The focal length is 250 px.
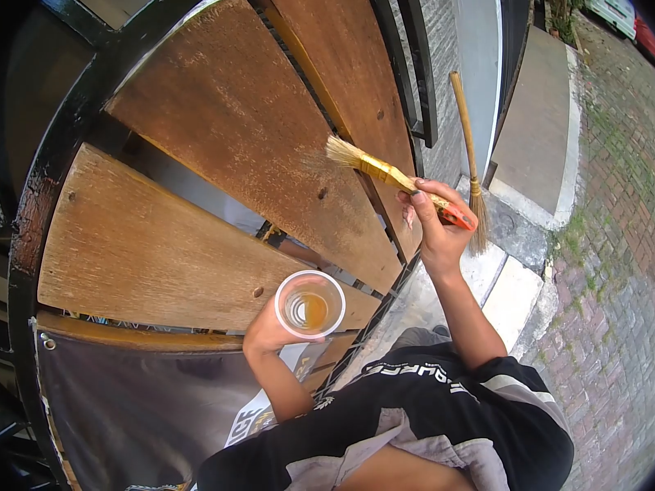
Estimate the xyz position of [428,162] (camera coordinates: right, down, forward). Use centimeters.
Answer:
(35.5, -29.7, 80.5)

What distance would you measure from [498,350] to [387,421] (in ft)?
0.770

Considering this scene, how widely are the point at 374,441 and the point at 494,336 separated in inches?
10.43

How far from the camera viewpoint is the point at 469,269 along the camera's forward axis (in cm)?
128.8

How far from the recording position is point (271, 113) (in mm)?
220

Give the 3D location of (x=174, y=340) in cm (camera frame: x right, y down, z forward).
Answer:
(-19.7, 12.0, 26.2)

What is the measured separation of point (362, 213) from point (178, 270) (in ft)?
1.141

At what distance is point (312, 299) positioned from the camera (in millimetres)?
405

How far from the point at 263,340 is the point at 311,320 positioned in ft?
0.300

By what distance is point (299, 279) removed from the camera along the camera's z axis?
0.349 meters

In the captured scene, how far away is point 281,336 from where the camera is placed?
13.10 inches

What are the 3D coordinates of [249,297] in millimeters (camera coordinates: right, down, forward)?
(-110, 73, 336)

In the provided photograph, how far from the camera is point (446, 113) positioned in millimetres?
793

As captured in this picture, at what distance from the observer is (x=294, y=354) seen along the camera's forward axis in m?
0.584

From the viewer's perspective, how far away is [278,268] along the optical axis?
0.357m

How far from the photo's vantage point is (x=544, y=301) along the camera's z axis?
1119 mm
